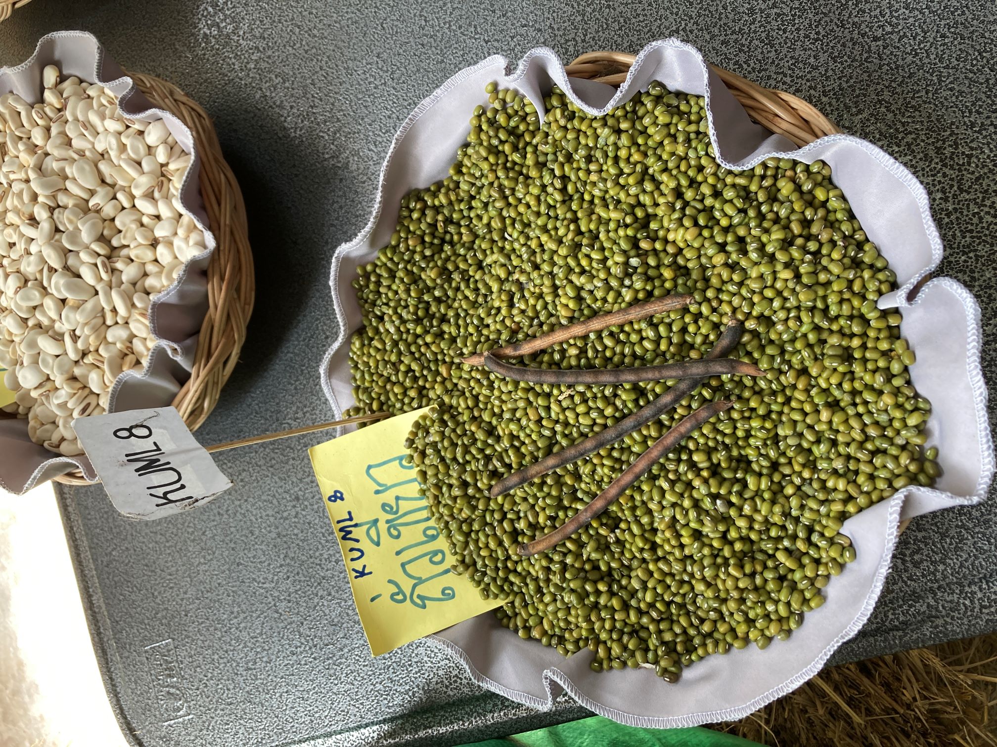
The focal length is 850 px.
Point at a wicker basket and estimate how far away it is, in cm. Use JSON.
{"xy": [218, 271], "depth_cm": 31.5}
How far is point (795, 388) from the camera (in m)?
0.257
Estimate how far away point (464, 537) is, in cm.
30.3
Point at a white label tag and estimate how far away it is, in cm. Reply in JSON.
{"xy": [149, 461], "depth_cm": 27.1}
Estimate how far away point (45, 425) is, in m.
0.342
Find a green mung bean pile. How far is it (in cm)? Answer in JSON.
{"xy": [620, 253], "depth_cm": 27.4}
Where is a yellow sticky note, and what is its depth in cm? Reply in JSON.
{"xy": [390, 537], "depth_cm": 31.0}
